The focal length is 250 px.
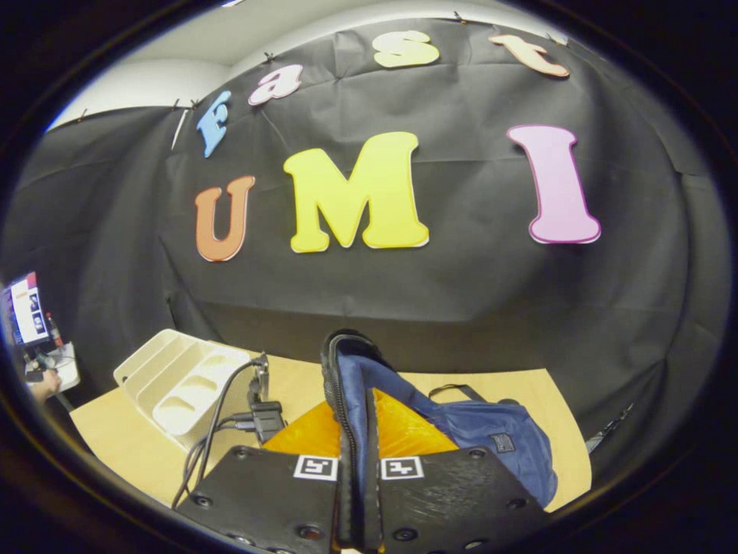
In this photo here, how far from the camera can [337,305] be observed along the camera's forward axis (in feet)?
1.912

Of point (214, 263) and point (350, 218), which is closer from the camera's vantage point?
point (350, 218)

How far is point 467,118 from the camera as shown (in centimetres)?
41.1

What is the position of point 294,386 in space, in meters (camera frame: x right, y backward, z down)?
(-0.184, -0.529, 0.306)

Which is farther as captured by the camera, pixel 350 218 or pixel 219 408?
pixel 350 218

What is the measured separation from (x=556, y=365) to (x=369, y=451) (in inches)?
24.70

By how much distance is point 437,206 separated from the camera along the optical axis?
474mm

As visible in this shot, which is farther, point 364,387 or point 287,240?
point 287,240

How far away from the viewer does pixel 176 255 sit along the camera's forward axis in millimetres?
765

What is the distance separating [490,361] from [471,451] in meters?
0.534

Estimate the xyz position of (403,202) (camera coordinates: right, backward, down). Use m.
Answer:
(0.073, -0.498, -0.179)

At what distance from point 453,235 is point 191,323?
3.350 ft

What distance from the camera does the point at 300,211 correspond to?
1.933 feet

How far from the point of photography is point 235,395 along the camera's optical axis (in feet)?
1.004

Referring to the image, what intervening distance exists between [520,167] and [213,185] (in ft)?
3.003

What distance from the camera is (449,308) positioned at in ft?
1.619

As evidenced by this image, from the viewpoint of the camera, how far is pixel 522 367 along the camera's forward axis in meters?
0.488
